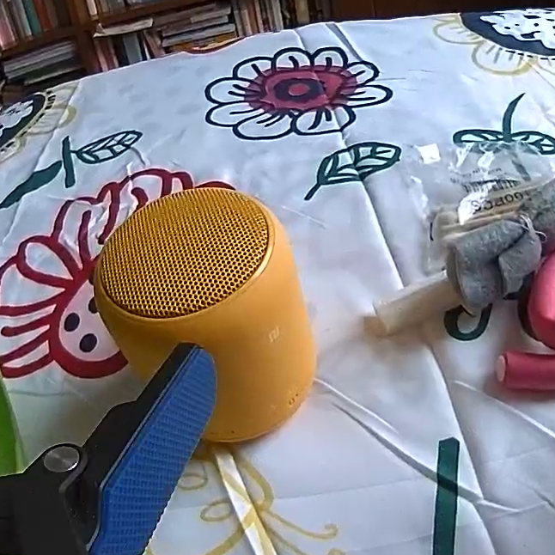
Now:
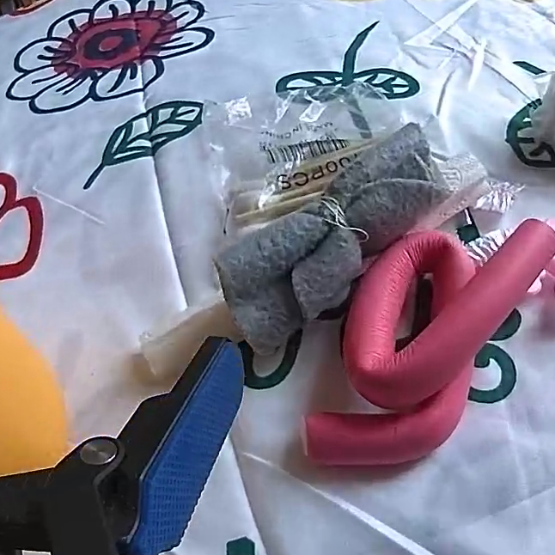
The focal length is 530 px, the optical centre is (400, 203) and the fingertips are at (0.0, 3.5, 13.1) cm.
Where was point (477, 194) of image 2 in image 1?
out of view
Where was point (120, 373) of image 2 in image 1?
[354, 330]
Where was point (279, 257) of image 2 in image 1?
[493, 245]
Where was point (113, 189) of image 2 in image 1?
[332, 203]
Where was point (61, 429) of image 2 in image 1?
[313, 362]
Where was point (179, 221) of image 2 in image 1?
[391, 229]
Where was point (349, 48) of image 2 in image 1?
[505, 113]
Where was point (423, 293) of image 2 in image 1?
out of view
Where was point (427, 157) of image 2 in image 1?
out of view
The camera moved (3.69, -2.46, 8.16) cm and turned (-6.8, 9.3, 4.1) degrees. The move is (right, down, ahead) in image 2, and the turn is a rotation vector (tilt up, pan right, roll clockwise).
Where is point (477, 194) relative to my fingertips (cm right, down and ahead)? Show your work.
Match in image 1: out of view, so can't triangulate
Depth by eye ~ 19.4 cm
Right of the camera = (x - centre x) * depth / focal length = (477 - 400) * 19.4 / 530 = 2.8 cm
Down from the camera = (y - centre y) * depth / focal length = (194 - 203) * 19.4 / 530 = -0.3 cm
From the fingertips = (right, down, depth) - fingertips = (2.8, -0.3, 19.4) - (0.0, 3.5, 13.1) = (2.8, -3.8, 6.3) cm
If I closed now, would that point be between the fingertips? no
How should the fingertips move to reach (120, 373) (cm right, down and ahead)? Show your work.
Match in image 1: (354, 330)
Lens distortion: too large to triangulate
Depth by eye ~ 15.2 cm
Right of the camera ~ -9.3 cm
Down from the camera ~ 5.6 cm
From the fingertips = (right, down, depth) - fingertips = (-9.3, 5.6, 15.2) - (0.0, 3.5, 13.1) = (-9.3, 2.1, 2.1) cm
If I closed now, would that point be between the fingertips? no
